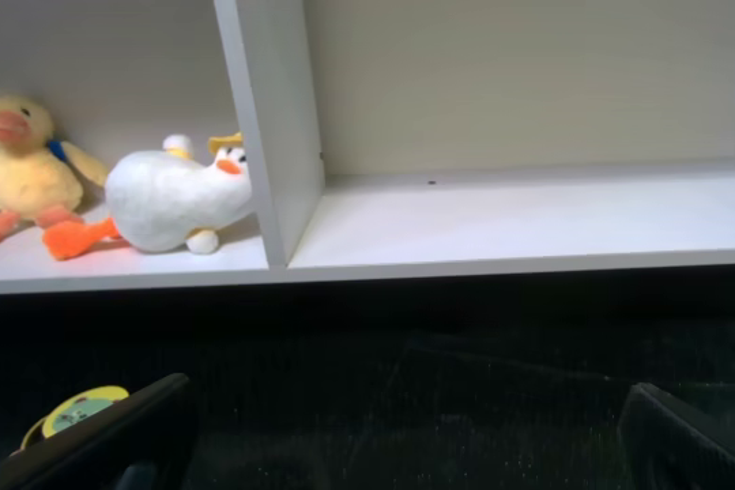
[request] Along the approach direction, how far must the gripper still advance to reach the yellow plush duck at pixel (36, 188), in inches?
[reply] About 11.1in.
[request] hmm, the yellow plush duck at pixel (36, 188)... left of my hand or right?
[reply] Left.
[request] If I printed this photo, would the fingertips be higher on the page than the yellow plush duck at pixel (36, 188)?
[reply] No.
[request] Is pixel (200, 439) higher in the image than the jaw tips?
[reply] No.
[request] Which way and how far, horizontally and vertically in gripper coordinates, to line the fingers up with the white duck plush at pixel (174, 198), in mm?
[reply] 172mm left, then 44mm down.
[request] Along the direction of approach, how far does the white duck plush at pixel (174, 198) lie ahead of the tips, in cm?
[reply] About 22.0cm.
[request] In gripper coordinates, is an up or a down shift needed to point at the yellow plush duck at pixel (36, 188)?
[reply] Down.
